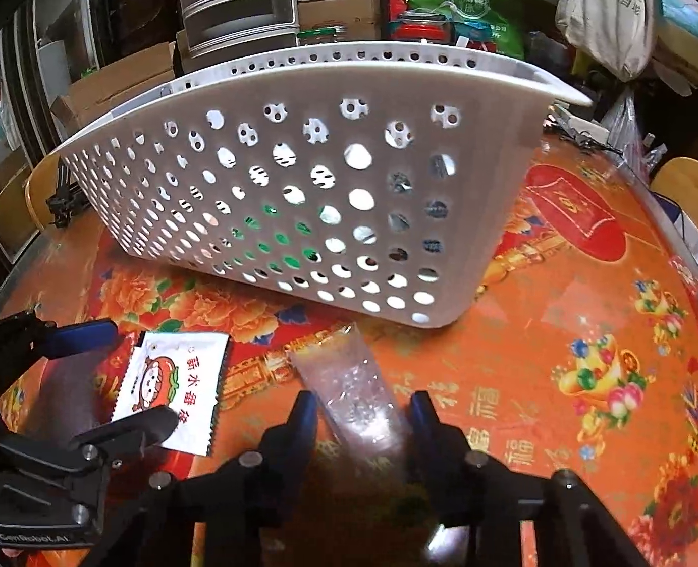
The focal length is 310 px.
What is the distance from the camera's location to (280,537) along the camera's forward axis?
94 mm

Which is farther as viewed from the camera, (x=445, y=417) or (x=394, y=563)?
(x=445, y=417)

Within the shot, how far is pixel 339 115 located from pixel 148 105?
0.075 metres

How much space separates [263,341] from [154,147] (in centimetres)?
11.3

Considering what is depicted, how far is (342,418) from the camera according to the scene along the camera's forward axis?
0.411 feet

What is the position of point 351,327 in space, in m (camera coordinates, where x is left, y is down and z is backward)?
(-0.001, 0.023, -0.163)

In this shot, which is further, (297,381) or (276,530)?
(297,381)

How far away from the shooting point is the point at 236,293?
0.188 metres

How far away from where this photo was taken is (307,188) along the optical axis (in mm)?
99

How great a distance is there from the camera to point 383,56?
0.214m

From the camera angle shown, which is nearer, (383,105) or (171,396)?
(383,105)

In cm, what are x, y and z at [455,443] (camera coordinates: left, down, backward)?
(-3.1, 4.6, -7.7)

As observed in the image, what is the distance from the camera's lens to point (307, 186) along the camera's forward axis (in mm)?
98

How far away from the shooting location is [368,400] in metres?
0.125

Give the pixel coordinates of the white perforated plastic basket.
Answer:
(314, 174)

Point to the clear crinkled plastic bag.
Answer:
(351,376)

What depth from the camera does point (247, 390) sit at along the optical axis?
14.3 cm

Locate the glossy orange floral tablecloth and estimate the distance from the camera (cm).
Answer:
(592, 326), 15.0 cm

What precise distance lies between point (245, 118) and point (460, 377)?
0.141 metres
